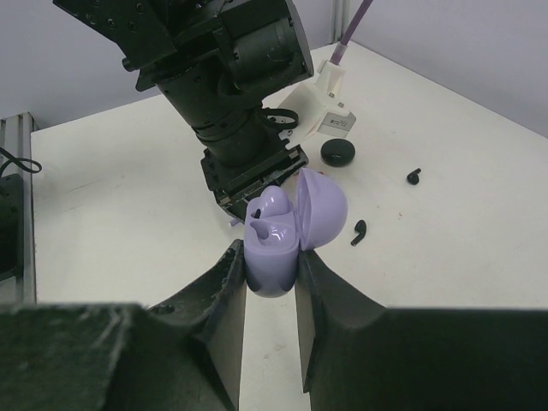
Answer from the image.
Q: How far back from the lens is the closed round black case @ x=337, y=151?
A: Close to 46.9 cm.
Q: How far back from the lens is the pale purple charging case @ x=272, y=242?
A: Close to 12.0 cm.
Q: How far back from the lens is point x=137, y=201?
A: Close to 45.1 cm.
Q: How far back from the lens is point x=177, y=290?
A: Close to 35.3 cm.
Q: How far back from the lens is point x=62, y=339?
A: Close to 3.2 cm.
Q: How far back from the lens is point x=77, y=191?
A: Close to 47.2 cm.
